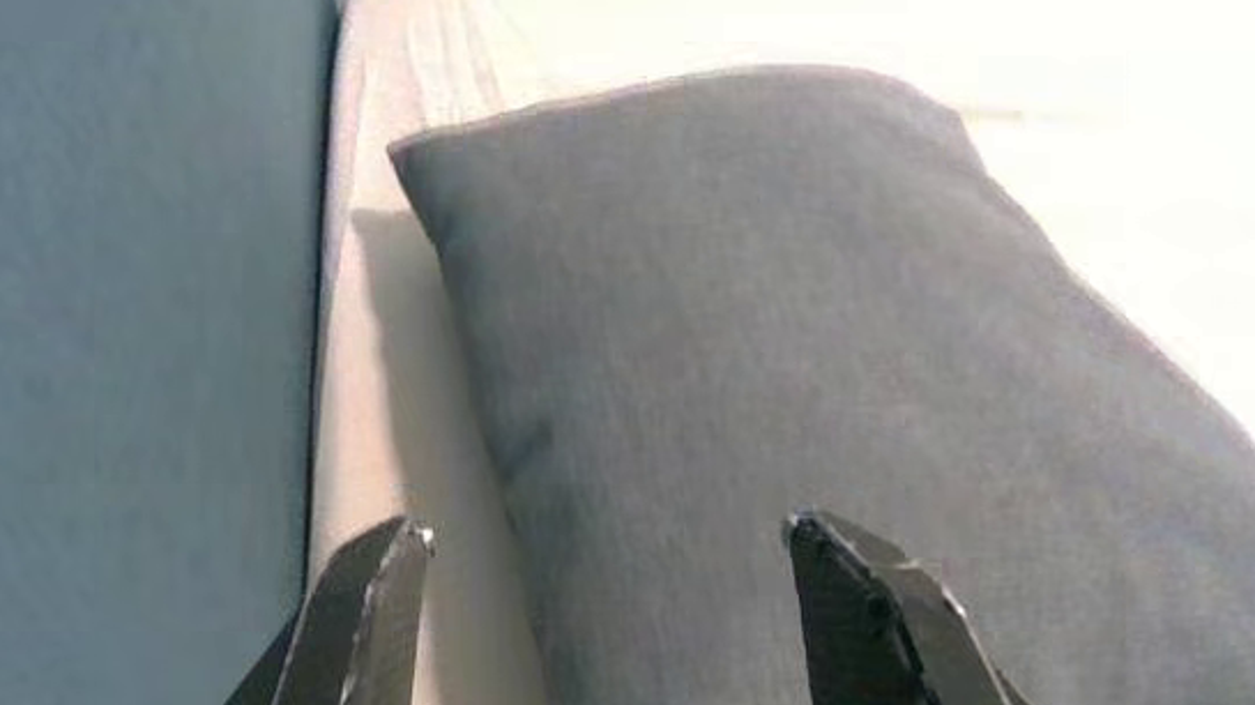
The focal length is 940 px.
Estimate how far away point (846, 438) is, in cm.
24.3
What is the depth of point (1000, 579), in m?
0.223
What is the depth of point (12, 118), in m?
0.165
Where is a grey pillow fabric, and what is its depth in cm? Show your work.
Location: (754, 296)
Opposite edges: (525, 577), (1220, 410)
Size in the image = sqrt((1220 - 525)^2 + (577 - 410)^2) = 715 px
True size: about 19.9 cm
Depth = focal length * true size / size in the image = 940 * 19.9 / 715 = 26.2 cm
